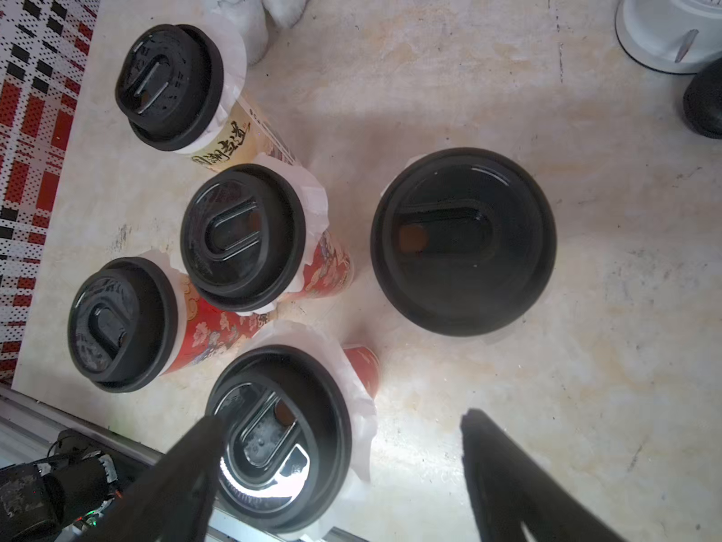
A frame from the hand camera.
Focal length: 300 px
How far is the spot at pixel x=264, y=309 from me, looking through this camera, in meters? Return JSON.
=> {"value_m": 0.192}
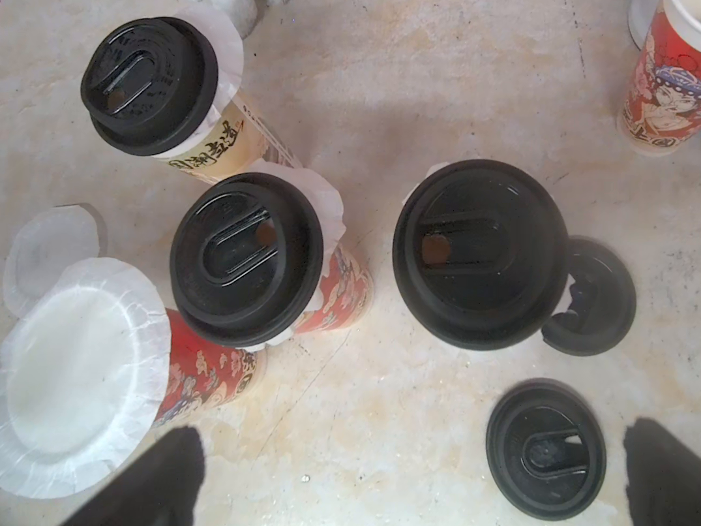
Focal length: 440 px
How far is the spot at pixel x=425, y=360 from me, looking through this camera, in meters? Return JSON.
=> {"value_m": 0.386}
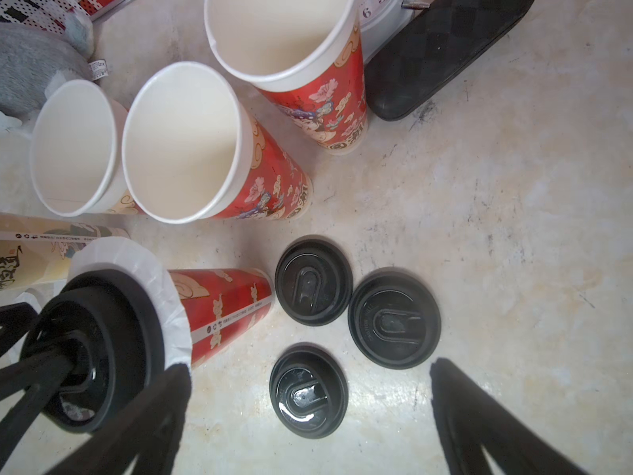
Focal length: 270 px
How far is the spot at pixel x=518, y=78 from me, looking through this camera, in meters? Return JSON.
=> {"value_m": 0.253}
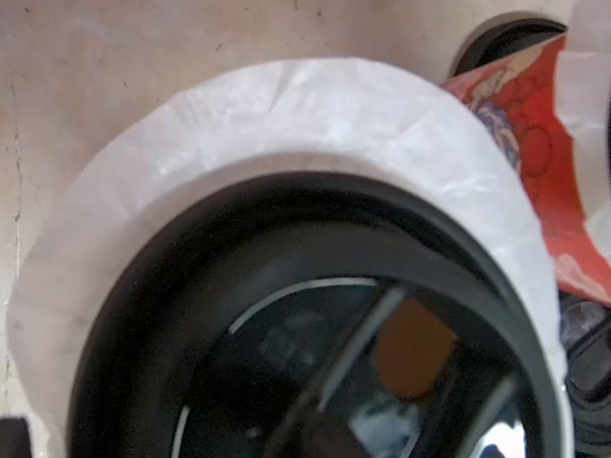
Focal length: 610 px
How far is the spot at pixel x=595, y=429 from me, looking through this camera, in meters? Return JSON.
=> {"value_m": 0.344}
